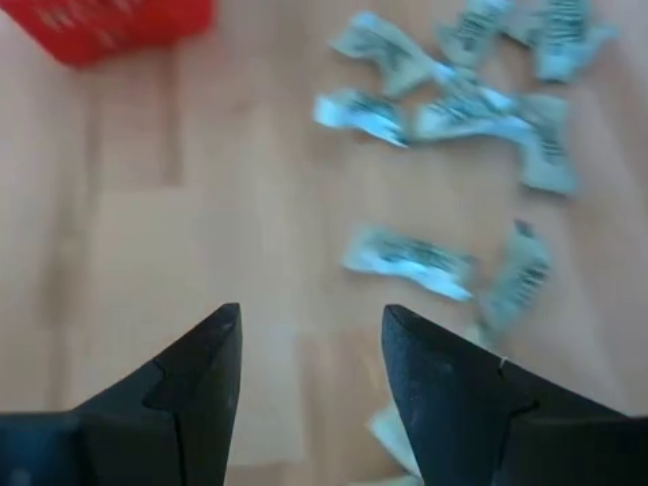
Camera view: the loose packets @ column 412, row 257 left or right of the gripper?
Right.
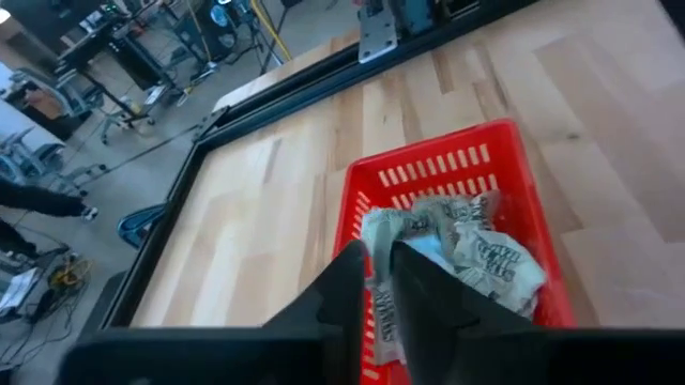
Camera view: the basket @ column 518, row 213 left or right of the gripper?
Right.
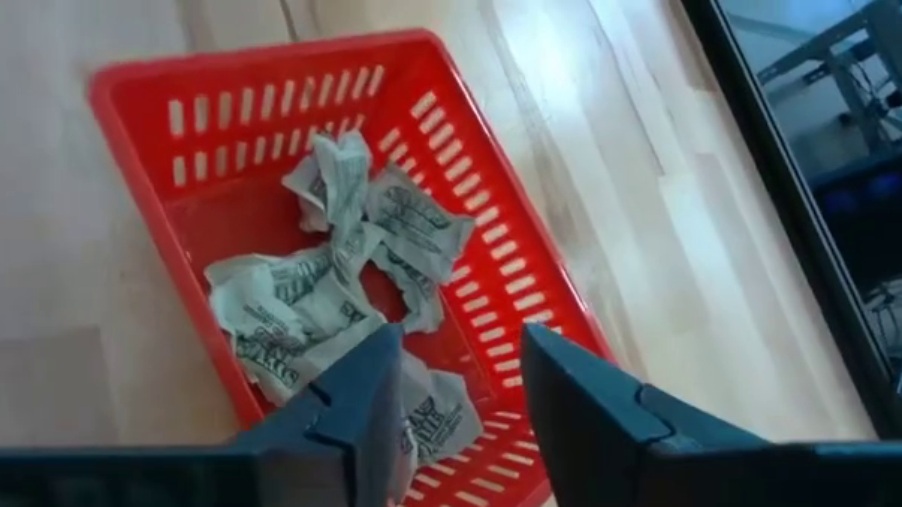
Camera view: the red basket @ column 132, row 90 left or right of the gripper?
Left.
